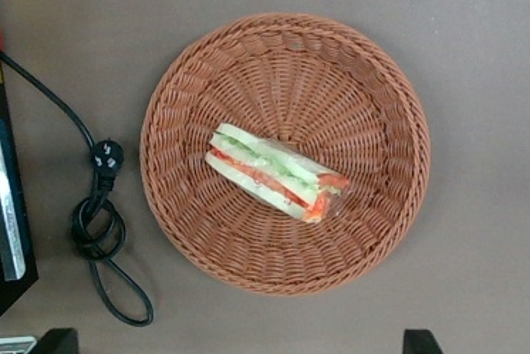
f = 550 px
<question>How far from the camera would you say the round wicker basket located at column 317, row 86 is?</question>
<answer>roughly 0.576 metres</answer>
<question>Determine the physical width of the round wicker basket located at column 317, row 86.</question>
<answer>roughly 0.289 metres</answer>
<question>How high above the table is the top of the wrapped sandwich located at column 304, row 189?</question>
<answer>roughly 0.129 metres</answer>
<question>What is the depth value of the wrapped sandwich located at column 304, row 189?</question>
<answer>roughly 0.495 metres</answer>
